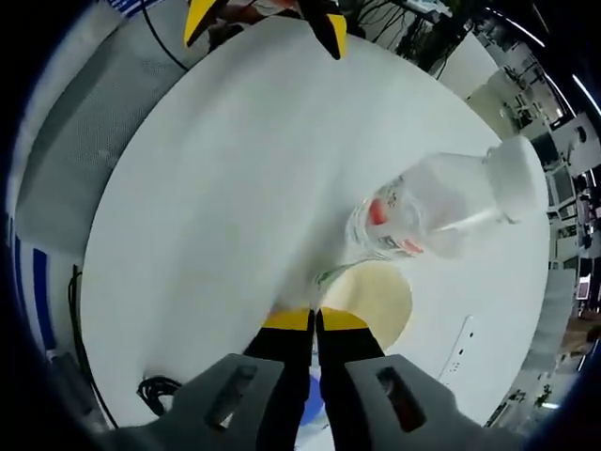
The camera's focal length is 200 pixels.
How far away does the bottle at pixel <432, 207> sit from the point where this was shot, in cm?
7.8 centimetres
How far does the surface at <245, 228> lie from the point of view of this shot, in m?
0.188 metres
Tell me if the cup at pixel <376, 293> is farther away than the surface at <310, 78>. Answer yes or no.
No
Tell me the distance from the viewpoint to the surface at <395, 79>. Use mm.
269 millimetres
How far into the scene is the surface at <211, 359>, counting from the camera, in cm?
15.4 centimetres
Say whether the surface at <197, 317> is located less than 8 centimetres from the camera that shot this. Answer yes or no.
No
